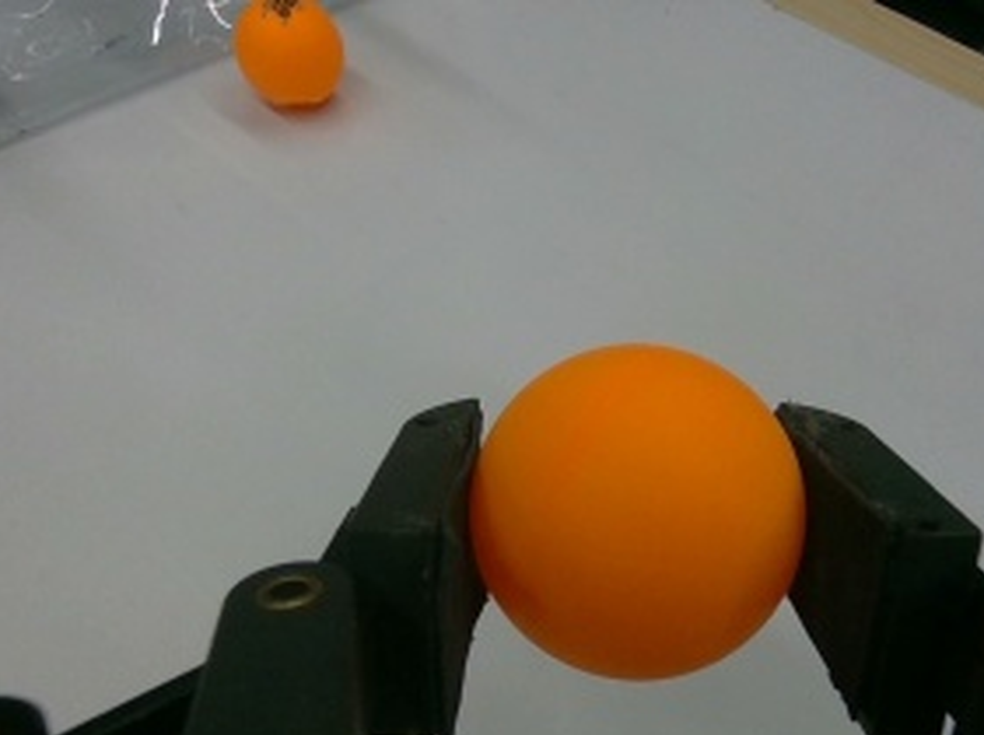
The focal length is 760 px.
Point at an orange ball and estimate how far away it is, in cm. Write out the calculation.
Pixel: (285, 40)
Edges: (236, 54), (341, 54)
Apparent span = 341 - 236 = 105 px
Actual span ≈ 3.8 cm
Distance = focal length · actual span / apparent span = 760 · 3.8 / 105 = 27.5 cm
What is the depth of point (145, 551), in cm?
19.8
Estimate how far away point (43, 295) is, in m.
0.240
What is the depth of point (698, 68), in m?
0.351
